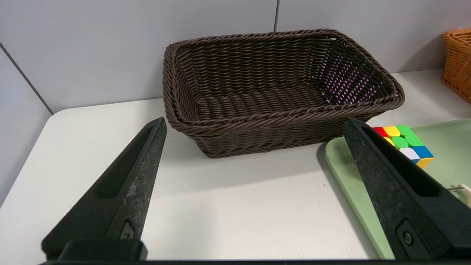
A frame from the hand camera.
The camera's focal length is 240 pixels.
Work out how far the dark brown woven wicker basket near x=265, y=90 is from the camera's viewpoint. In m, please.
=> About 0.440 m from the camera.
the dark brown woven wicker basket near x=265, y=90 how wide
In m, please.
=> 0.190 m
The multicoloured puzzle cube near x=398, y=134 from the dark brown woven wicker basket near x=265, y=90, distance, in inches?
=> Roughly 8.7 in.
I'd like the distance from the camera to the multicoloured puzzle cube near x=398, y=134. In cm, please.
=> The multicoloured puzzle cube near x=398, y=134 sits about 29.9 cm away.
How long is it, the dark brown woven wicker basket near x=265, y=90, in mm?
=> I'd guess 296 mm.
